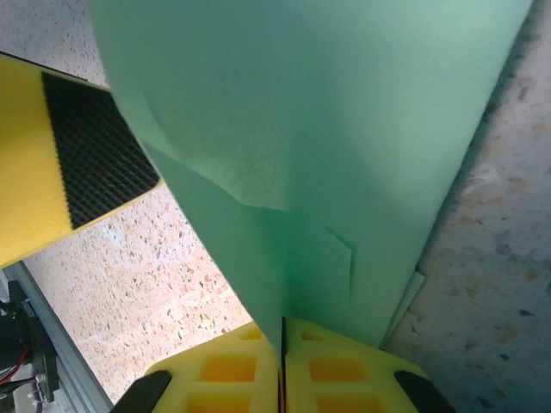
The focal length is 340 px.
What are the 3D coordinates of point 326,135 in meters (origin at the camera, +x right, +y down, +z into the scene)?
(0.011, -0.016, 0.074)

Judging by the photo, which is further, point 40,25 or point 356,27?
point 40,25

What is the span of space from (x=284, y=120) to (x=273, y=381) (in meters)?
0.054

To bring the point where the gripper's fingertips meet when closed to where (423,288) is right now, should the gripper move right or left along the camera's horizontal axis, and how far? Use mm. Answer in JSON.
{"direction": "right", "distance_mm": 30}

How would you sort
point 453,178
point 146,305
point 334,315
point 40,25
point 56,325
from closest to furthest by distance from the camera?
point 453,178
point 334,315
point 146,305
point 40,25
point 56,325

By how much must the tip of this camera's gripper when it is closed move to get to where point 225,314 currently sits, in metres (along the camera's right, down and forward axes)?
(-0.020, 0.004, 0.030)

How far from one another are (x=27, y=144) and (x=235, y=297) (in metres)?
0.078

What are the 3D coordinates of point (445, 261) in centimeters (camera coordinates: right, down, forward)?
(3.4, 1.0, 6.7)

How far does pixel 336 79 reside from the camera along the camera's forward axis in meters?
0.070

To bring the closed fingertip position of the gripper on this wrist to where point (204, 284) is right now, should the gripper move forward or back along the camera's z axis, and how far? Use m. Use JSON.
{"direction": "forward", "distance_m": 0.038}

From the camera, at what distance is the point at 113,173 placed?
0.205 feet

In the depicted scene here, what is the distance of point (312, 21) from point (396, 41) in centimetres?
1.9

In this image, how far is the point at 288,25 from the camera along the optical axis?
7.3 centimetres

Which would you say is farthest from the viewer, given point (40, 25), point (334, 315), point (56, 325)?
point (56, 325)

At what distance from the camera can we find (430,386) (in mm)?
57

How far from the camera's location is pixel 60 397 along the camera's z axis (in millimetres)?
361

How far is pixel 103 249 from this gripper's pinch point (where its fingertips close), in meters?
0.157

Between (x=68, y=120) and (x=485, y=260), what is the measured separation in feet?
0.264

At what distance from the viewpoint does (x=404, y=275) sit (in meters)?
0.073

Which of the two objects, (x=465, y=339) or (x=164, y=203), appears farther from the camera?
(x=164, y=203)

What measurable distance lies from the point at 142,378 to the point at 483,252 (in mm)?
67

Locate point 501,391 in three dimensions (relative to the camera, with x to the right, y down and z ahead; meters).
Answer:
(0.043, 0.035, 0.063)

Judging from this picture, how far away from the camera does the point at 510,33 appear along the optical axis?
0.175ft

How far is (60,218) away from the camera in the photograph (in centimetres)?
6.4

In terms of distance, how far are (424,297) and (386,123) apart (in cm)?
3.7

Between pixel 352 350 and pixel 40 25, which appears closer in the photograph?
pixel 352 350

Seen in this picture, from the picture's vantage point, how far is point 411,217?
69 mm
